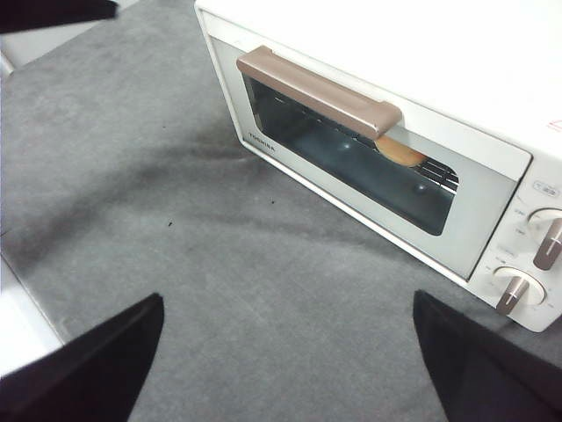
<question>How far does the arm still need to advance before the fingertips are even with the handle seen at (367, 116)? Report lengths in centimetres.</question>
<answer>The approach depth from the fingertips to the handle seen at (367, 116) is about 15.7 centimetres.</answer>
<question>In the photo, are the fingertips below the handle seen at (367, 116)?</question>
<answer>Yes.</answer>
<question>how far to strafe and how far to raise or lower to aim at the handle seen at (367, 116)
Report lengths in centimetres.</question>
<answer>The lateral and vertical move bringing the gripper in line with the handle seen at (367, 116) is 5.1 centimetres right and 3.6 centimetres up.</answer>
